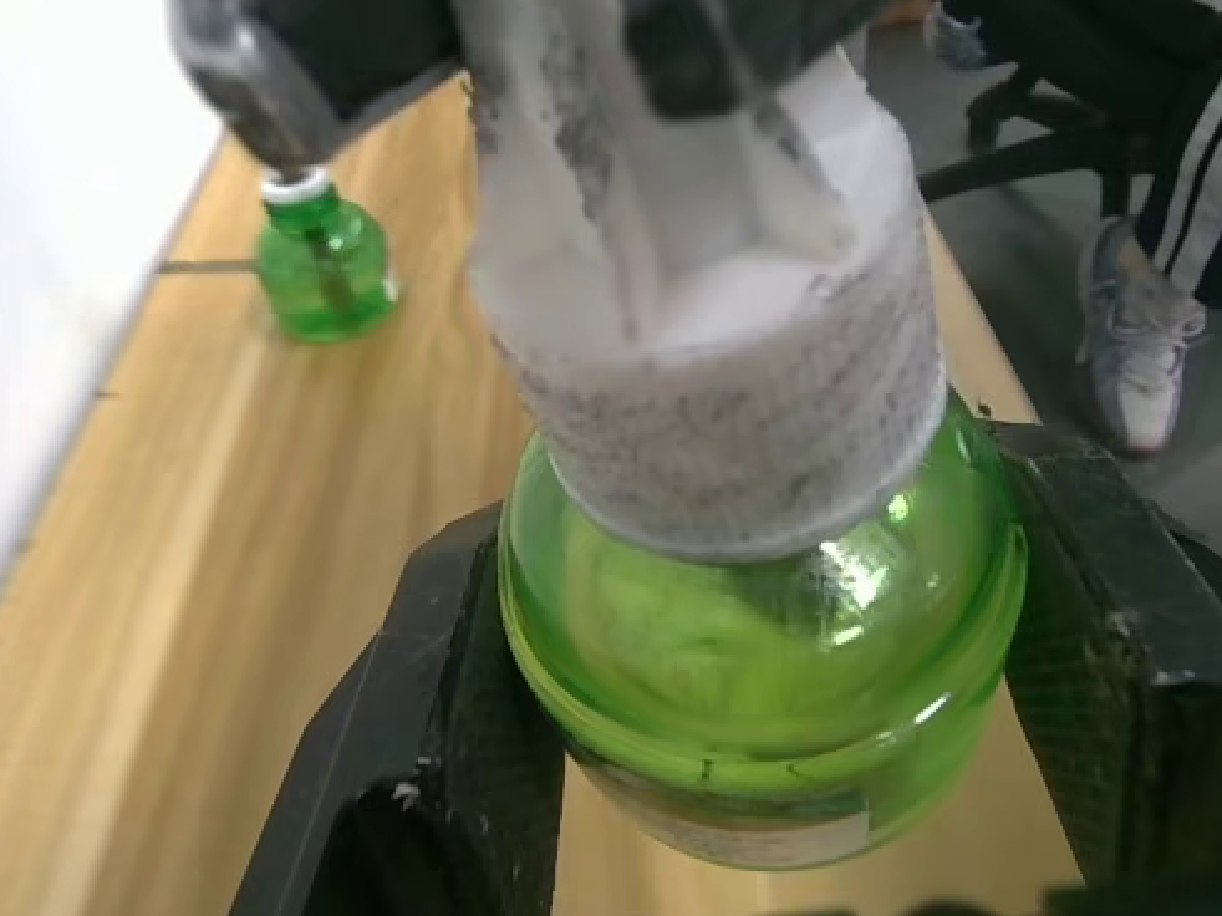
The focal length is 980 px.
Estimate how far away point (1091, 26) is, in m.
0.901
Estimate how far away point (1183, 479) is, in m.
0.365
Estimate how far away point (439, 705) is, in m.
0.065
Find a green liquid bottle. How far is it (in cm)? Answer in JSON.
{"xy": [755, 630], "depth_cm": 6.7}
